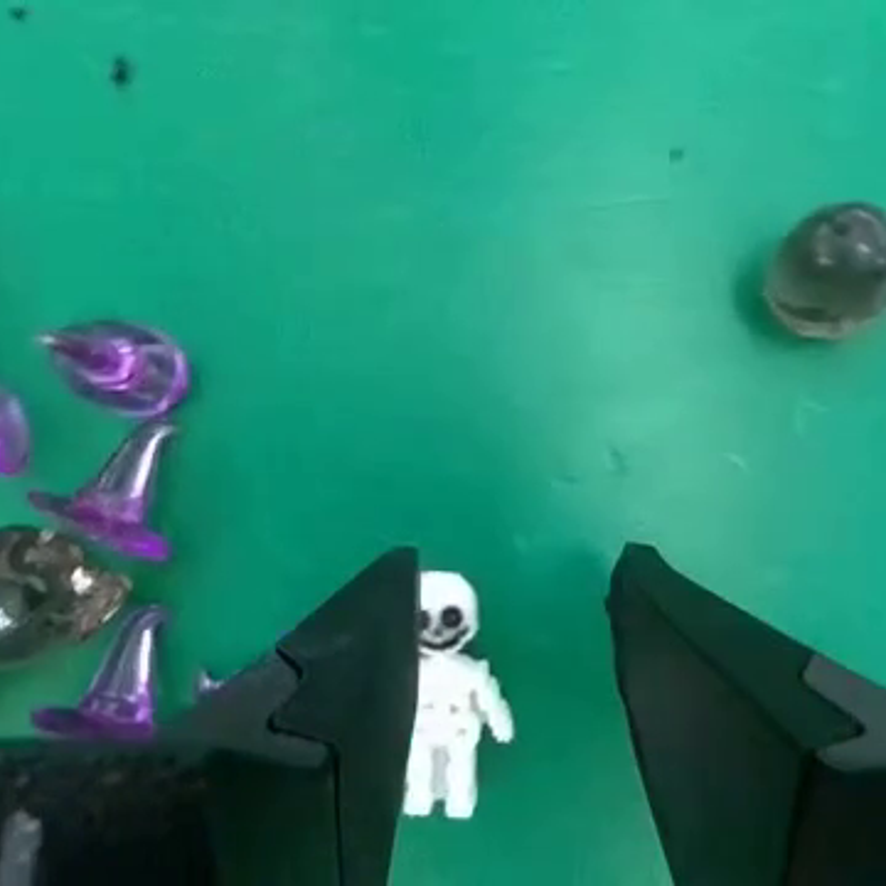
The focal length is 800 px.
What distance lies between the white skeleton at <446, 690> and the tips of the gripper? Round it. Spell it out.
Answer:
Two centimetres.
